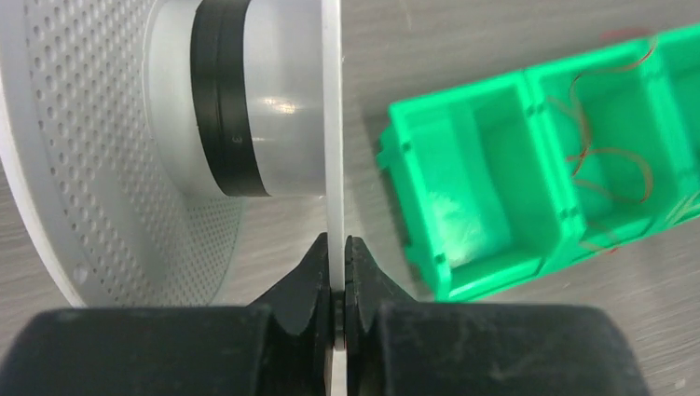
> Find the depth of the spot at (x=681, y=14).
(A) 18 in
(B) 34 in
A
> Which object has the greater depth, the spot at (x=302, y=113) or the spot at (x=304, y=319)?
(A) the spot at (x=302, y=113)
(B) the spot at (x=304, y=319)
A
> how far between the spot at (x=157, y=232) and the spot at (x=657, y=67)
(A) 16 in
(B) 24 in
A
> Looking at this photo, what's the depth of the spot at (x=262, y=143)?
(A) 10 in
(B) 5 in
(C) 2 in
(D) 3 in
B
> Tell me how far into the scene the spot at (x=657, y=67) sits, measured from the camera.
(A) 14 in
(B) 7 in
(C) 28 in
A
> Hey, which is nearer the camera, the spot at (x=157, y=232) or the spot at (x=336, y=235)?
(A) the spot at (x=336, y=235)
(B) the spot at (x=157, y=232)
A
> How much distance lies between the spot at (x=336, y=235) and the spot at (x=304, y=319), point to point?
1 in
